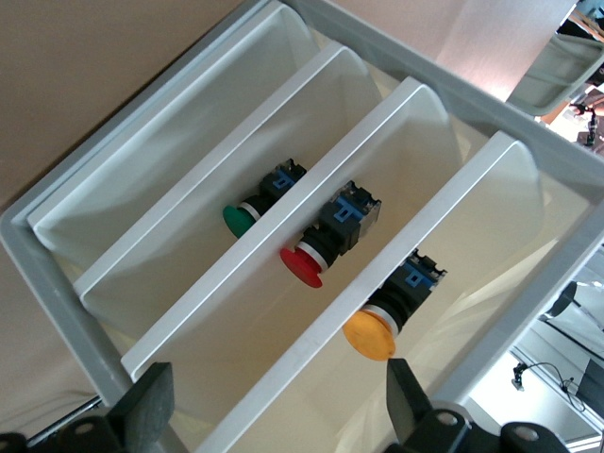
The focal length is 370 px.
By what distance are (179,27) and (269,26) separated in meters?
0.07

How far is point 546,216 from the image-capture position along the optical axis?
235 mm

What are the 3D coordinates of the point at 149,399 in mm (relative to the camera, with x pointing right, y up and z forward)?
(-55, -60, 128)

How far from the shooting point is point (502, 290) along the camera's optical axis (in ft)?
0.74

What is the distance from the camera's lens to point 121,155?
27.5 centimetres

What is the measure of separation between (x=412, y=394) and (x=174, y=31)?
0.28 metres

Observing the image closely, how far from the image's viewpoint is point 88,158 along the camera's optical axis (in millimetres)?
268

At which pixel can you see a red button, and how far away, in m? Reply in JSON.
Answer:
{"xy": [304, 266], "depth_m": 0.265}

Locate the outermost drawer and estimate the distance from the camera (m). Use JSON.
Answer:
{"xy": [491, 218], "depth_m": 0.277}

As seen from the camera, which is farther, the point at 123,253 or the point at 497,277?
the point at 497,277

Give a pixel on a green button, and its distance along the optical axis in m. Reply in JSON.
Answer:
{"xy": [242, 218], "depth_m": 0.296}

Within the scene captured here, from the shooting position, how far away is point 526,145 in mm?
210

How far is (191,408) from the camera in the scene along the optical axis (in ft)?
0.79

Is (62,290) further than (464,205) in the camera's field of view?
No

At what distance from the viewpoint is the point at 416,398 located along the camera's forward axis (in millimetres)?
118

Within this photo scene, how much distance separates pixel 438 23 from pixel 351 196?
421mm

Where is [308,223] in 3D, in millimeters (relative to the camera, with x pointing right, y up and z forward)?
(2, 5, 262)

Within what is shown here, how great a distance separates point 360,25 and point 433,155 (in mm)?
108

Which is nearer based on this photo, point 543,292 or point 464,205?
point 543,292

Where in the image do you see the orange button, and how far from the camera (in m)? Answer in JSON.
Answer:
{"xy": [371, 335], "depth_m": 0.243}

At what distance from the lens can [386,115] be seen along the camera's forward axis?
9.20 inches
